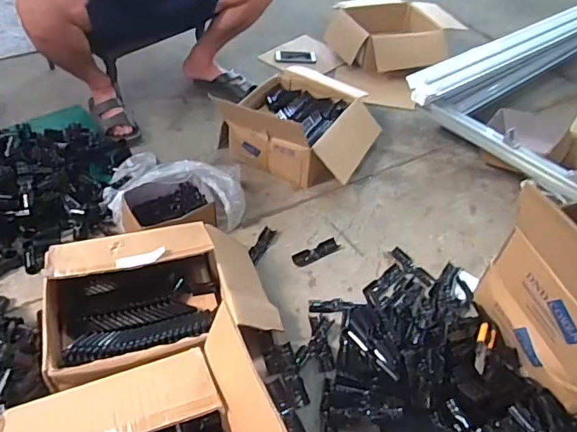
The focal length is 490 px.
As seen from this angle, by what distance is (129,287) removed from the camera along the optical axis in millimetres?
1020

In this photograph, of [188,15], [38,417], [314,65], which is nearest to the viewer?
[38,417]

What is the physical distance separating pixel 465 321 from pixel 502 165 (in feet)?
1.839

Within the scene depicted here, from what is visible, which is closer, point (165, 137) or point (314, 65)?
point (165, 137)

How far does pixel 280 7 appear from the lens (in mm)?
2252

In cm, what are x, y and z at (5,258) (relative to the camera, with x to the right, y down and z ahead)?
(-62.7, 9.3, 108.7)

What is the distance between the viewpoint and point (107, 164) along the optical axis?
52.17 inches

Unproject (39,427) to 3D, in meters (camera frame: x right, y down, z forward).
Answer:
(-0.358, 0.304, 0.703)

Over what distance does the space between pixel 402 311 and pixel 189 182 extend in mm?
609

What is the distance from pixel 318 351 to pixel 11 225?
29.84 inches

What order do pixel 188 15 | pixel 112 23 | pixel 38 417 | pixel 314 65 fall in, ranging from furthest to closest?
pixel 314 65 > pixel 188 15 > pixel 112 23 > pixel 38 417

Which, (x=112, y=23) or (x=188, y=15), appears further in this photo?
(x=188, y=15)

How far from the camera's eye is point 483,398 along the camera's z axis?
887 mm

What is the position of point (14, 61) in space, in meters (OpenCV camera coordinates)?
(-0.926, -0.522, 1.657)

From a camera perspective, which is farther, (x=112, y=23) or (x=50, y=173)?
(x=112, y=23)

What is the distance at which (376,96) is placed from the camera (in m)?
1.806

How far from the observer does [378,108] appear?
5.405ft

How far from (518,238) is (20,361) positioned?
3.024ft

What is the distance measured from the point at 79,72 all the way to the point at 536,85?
5.084 feet

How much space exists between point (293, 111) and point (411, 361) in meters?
0.814

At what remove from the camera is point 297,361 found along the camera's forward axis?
0.970m

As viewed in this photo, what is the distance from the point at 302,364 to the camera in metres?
0.963

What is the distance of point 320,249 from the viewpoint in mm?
1194
